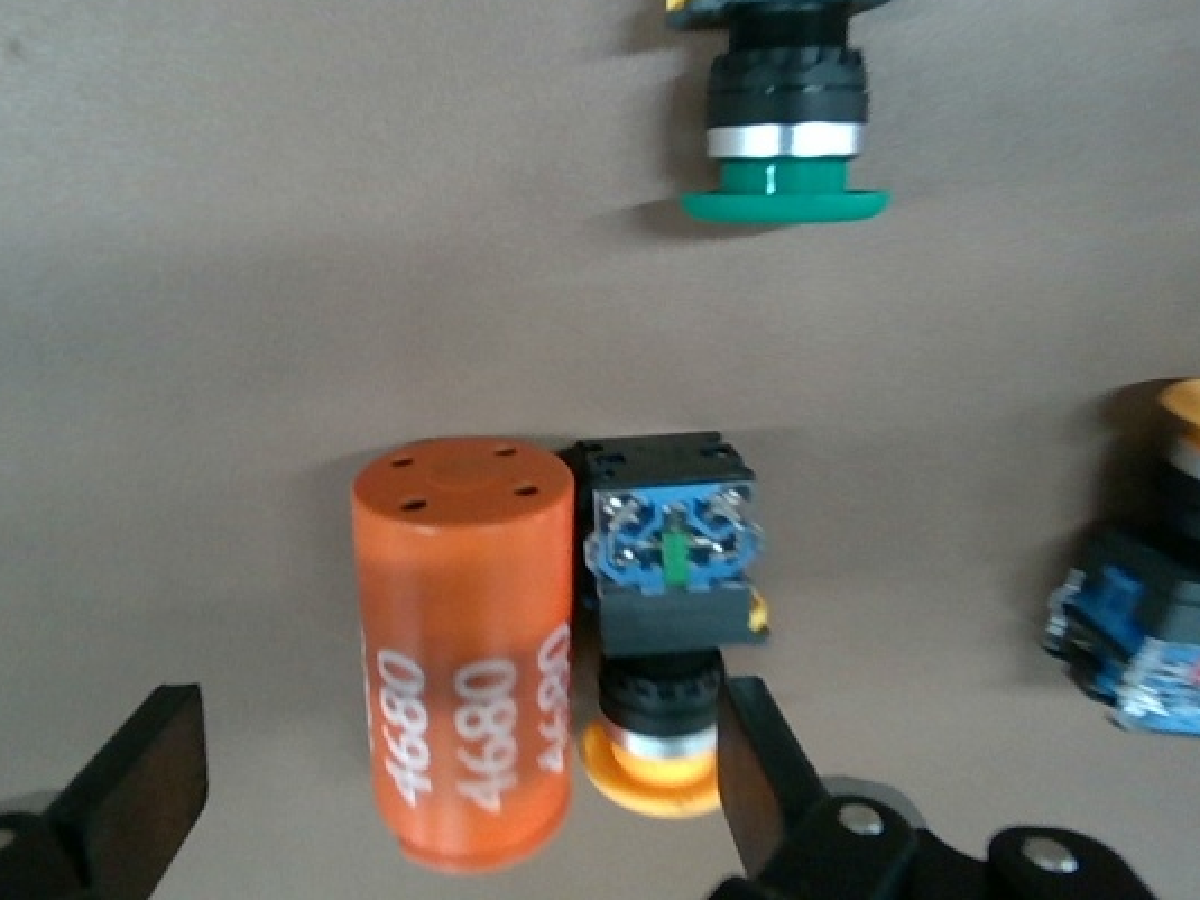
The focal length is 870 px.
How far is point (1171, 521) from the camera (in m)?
0.20
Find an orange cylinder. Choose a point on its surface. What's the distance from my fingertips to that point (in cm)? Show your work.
Where the fingertips would meet: pixel (466, 700), depth: about 16.4 cm
Orange cylinder: pixel (460, 519), depth: about 16.5 cm
Ahead = object depth - fingertip depth = 16.5 - 16.4 = 0.1 cm
Right of the fingertips: about -0.1 cm
Down from the fingertips: about -3.4 cm
Total distance = sqrt(ahead^2 + right^2 + down^2) = sqrt(0.1^2 + (-0.1)^2 + (-3.4)^2) = 3.4 cm
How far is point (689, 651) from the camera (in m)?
0.19
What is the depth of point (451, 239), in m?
0.18
